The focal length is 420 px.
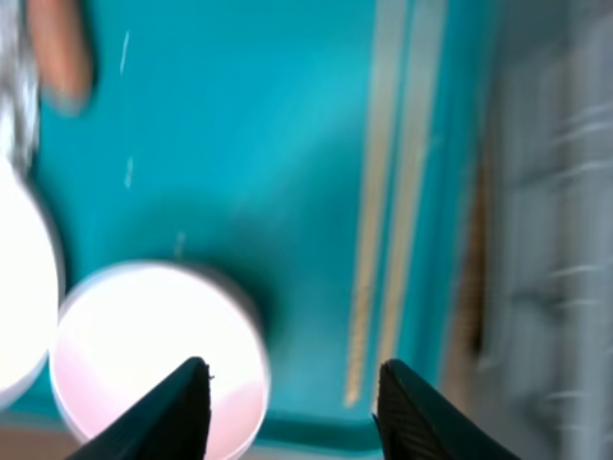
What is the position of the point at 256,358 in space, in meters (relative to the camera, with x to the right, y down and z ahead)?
(-0.026, 0.065, 0.209)

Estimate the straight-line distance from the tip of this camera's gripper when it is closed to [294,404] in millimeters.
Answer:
184

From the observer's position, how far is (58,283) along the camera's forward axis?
24.3 cm

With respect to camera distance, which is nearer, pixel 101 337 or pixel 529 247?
pixel 529 247

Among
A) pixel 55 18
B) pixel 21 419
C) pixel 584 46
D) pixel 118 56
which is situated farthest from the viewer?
pixel 21 419

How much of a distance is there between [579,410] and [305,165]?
0.163 m

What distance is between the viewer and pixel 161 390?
2.95 inches

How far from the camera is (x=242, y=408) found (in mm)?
226

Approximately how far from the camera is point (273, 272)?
0.247 meters

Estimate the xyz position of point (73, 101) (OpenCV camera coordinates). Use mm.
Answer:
(-130, -72, 225)

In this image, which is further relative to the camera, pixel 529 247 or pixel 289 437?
pixel 289 437

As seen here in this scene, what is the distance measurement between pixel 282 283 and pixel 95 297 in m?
0.103

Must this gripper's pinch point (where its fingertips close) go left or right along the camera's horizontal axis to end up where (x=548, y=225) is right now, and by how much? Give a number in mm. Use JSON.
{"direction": "right", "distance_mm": 102}

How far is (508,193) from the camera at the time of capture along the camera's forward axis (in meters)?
0.187

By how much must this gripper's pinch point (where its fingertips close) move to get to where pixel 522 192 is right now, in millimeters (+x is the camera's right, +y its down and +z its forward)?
(96, -51, 84)

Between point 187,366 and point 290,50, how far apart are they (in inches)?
7.39

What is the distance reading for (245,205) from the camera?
0.790ft

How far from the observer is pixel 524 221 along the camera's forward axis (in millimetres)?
180

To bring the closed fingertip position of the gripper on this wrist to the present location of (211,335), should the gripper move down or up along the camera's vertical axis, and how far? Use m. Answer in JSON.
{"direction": "down", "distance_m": 0.028}

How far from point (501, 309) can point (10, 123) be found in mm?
279

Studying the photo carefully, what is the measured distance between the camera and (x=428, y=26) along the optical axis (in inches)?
8.50

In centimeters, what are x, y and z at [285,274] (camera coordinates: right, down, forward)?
(-1.3, 2.6, 24.6)

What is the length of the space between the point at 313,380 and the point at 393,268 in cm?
8.6

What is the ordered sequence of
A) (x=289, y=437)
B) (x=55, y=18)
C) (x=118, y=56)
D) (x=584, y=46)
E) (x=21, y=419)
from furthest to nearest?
1. (x=21, y=419)
2. (x=289, y=437)
3. (x=118, y=56)
4. (x=55, y=18)
5. (x=584, y=46)

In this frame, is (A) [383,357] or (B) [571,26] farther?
(A) [383,357]

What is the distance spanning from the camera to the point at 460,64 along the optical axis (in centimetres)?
21.5

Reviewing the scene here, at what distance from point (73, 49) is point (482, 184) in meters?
0.230
